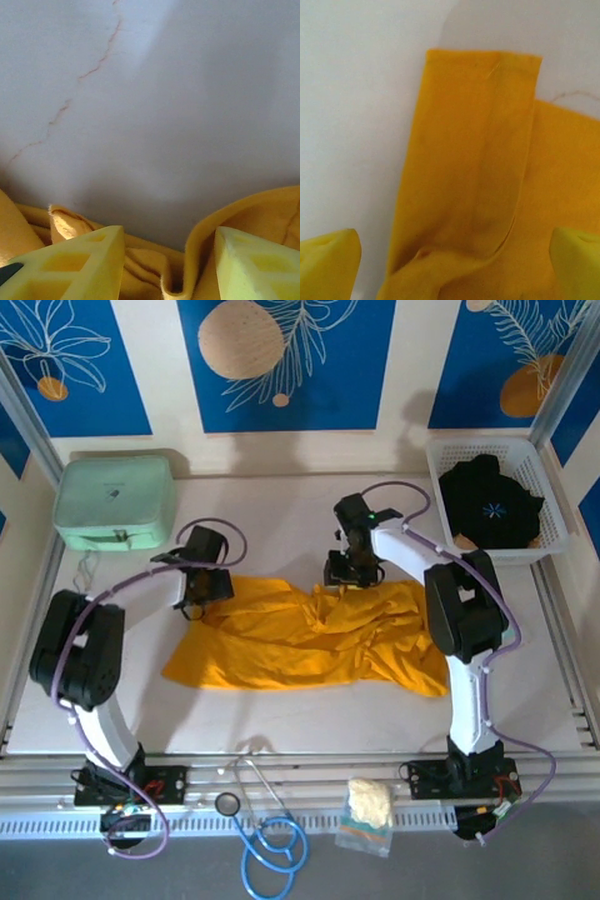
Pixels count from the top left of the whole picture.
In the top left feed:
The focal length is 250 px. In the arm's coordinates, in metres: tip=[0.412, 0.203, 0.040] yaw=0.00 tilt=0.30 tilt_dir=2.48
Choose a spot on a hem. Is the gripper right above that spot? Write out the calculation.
Hem: pixel (193, 250)
Going straight down, the gripper lands at: (181, 207)
Offset right in the picture ≈ 0.009 m
Offset up in the picture ≈ -0.006 m
Picture right, in the arm's axes = (cos(yaw), sin(yaw)) = (cos(0.00), sin(0.00)) = (1.000, 0.000)
Picture up, in the arm's axes = (-sin(yaw), cos(yaw)) = (0.000, 1.000)
Move = offset right × picture right + offset up × picture up = 0.009 × (1.000, 0.000) + (-0.006) × (0.000, 1.000) = (0.009, -0.006) m
Target = tip + move = (0.412, 0.203) + (0.009, -0.006) = (0.421, 0.197) m
Distance to move = √(0.009² + (-0.006)²) = 0.011 m
Lined up (within 0.02 m)? 0.011 < 0.02, so yes
